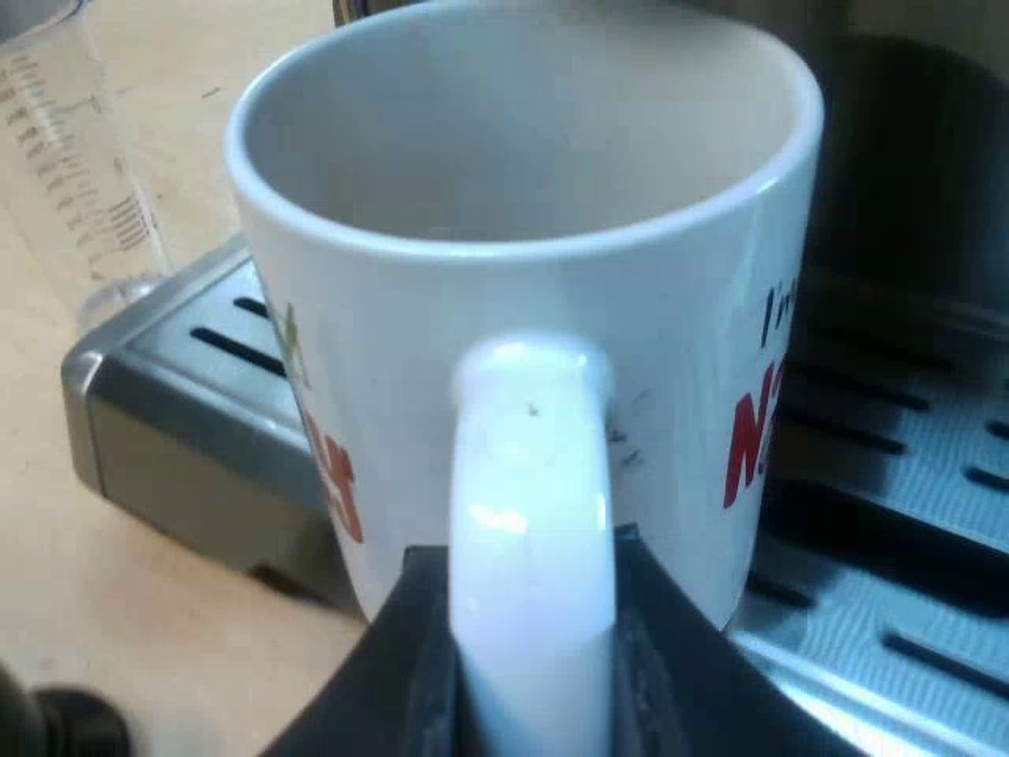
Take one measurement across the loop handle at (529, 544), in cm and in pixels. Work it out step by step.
Physical size ≈ 1.6 cm
Opposite edges: (450, 544), (614, 544)
Size in pixels = 614 − 450 = 164 px
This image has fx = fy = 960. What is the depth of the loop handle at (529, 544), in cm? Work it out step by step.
Distance from the camera = focal length × physical size / size in pixels = 960 × 1.6 / 164 = 9.4 cm
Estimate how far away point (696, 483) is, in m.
0.145
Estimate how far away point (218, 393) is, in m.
0.242
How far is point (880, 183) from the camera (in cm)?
23.0
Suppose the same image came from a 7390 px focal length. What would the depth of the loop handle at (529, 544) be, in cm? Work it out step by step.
Distance from the camera = focal length × physical size / size in pixels = 7390 × 1.6 / 164 = 72.1 cm
